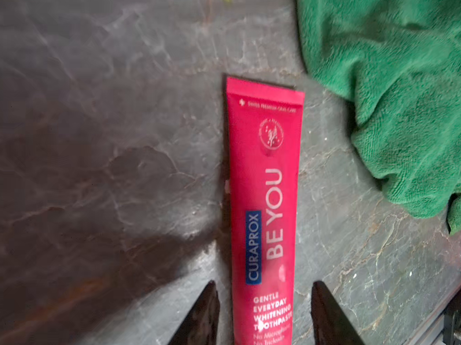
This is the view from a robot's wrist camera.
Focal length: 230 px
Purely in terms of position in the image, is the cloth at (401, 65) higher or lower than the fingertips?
In the image, the cloth at (401, 65) appears higher than the fingertips.

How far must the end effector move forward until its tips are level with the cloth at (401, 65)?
About 2.9 in along the axis.

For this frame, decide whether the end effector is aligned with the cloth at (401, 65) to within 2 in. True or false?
False.

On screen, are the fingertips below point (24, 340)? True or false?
False.

